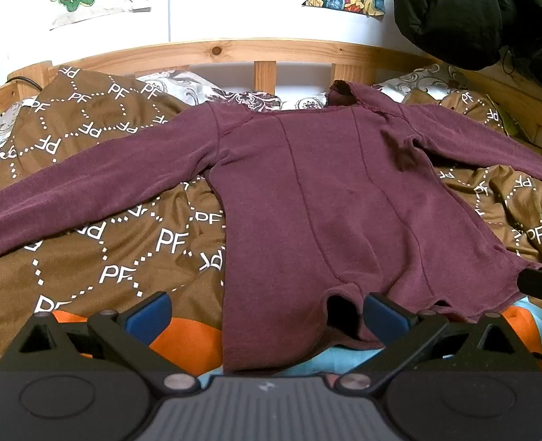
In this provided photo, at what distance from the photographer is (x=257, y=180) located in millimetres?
379

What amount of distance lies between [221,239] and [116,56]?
0.49 meters

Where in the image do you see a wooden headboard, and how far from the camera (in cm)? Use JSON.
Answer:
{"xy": [265, 50], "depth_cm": 56.9}

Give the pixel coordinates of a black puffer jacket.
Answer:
[487,2]

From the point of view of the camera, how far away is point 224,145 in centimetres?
41.6

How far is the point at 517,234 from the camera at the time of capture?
313 mm

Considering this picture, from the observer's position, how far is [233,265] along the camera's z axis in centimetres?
27.0

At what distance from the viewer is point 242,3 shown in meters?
0.55

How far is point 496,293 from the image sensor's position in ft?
0.83

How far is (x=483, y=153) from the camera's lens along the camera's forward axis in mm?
405

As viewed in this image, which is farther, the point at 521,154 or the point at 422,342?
the point at 521,154

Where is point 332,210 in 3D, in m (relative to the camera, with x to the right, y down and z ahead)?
(0.073, -0.011, 0.353)

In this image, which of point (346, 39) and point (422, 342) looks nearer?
point (422, 342)

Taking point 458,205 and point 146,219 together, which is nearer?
point 146,219

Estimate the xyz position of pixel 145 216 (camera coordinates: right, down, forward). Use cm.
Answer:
(-13.4, -0.4, 29.9)

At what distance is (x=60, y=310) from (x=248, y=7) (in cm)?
68.4

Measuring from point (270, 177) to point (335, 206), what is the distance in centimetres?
9.2

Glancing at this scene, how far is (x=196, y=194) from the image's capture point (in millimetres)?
361

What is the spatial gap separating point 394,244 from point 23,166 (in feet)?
1.41
